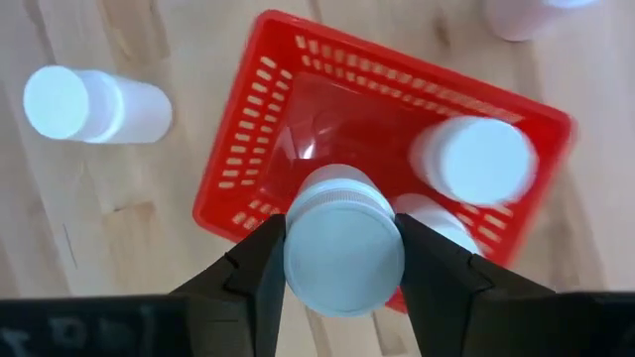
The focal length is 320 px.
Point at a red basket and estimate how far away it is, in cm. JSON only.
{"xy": [335, 99], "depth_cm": 20.5}
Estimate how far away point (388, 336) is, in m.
0.22
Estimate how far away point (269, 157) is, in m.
0.21
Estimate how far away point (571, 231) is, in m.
0.20
